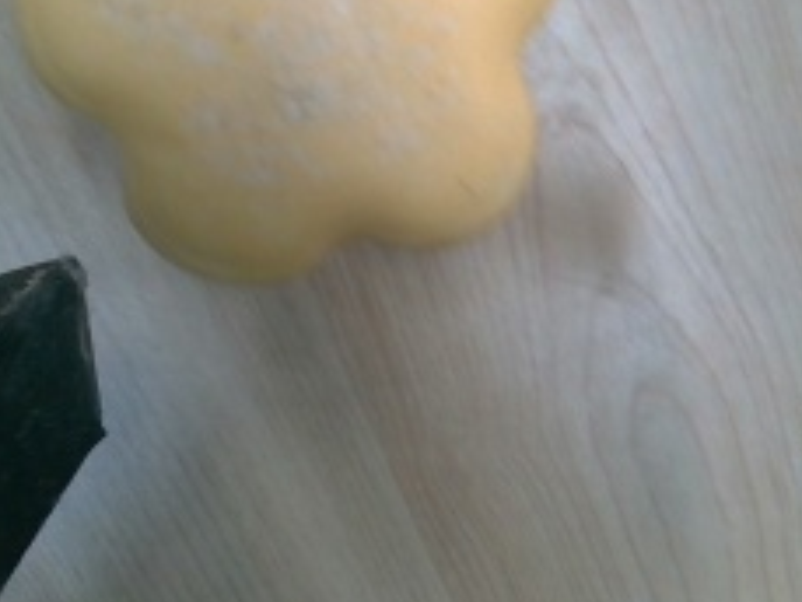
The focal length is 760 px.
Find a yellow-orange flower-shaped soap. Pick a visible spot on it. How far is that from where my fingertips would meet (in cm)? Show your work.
Where the fingertips would meet: at (475, 306), depth ≈ 11.2 cm
Yellow-orange flower-shaped soap: at (288, 43), depth ≈ 8.7 cm
Forward = object depth − fingertip depth = 8.7 − 11.2 = -2.5 cm
Right of the fingertips ≈ -2.3 cm
Down from the fingertips ≈ -3.1 cm
Total distance = √(forward² + right² + down²) = √((-2.5)² + (-2.3)² + (-3.1)²) = 4.6 cm
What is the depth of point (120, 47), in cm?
8.7
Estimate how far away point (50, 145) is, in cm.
11.3
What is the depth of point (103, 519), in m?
0.127
